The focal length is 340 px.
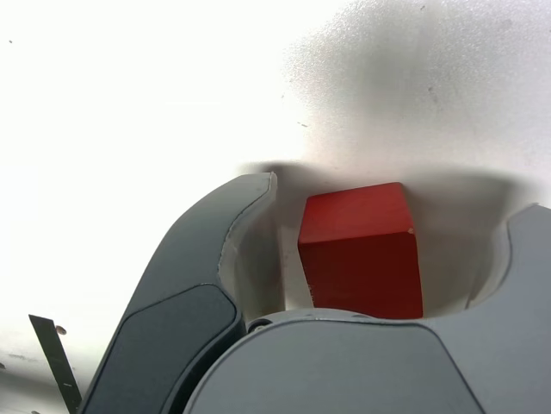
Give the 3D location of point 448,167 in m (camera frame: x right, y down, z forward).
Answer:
(0.071, -0.016, 0.135)

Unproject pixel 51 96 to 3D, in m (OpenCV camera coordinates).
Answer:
(-0.102, -0.051, 0.153)

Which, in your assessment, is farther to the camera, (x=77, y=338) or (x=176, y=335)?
(x=77, y=338)

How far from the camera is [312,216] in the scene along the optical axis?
0.133m

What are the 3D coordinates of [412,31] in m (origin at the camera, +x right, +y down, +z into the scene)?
(0.048, -0.060, 0.114)

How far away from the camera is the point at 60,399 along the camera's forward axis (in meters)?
0.298

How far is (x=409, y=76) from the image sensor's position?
12.1cm

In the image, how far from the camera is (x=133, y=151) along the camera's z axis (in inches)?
6.27

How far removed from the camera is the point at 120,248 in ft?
0.632

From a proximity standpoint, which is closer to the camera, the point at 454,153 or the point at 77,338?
the point at 454,153

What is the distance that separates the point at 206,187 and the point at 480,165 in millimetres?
118

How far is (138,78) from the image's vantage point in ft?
0.464

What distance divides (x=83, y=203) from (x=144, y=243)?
0.039 meters

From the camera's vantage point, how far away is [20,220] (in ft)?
0.647

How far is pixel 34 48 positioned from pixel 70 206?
80 millimetres

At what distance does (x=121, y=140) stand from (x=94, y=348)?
17.6 centimetres

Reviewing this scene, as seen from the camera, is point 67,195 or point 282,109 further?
point 67,195

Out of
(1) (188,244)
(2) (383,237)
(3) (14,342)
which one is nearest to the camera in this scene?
(1) (188,244)

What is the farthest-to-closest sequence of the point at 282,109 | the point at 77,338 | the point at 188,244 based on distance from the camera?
the point at 77,338 → the point at 282,109 → the point at 188,244

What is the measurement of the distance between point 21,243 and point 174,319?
195mm

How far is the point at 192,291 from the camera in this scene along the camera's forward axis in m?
0.074

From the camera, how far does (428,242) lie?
0.501 ft

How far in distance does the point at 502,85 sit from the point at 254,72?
0.090 m
